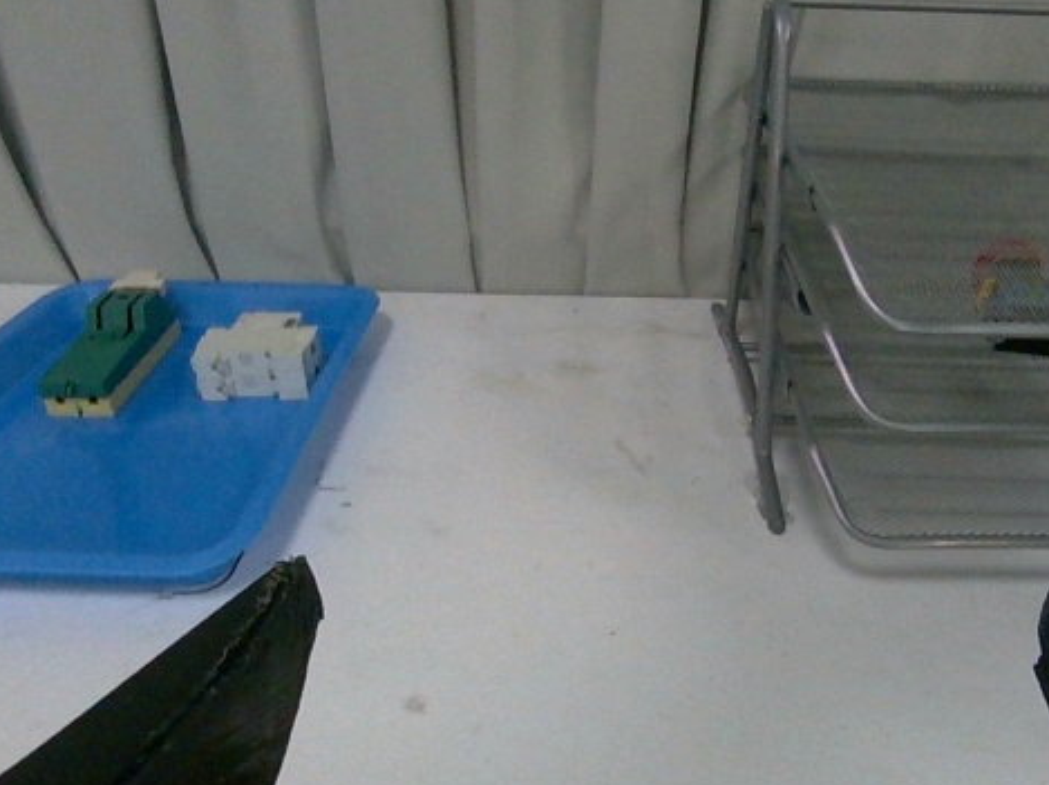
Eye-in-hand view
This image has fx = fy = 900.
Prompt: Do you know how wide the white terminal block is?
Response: Approximately 84 mm.

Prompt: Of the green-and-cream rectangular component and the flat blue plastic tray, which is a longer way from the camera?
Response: The green-and-cream rectangular component.

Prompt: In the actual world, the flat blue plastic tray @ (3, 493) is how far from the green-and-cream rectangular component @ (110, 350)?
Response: Approximately 127 mm.

